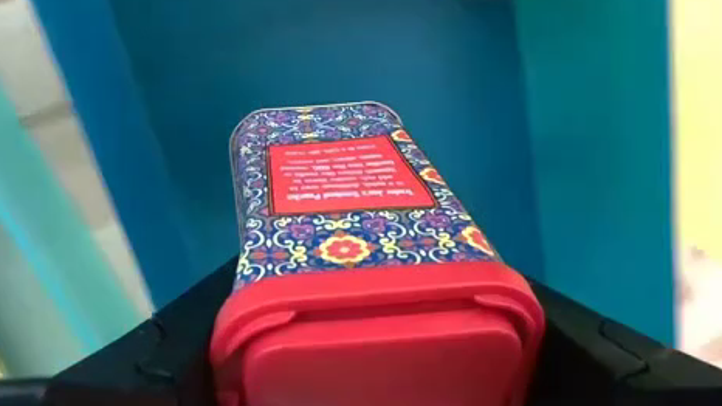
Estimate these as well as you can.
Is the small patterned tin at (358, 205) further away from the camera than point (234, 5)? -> no
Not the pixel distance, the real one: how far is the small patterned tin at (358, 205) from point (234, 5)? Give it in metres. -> My estimate is 0.13 metres.
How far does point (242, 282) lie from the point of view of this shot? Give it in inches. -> Maybe 3 inches.
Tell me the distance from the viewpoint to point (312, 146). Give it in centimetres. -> About 10 centimetres.
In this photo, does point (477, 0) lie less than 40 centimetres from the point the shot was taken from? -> yes
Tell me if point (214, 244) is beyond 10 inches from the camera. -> no
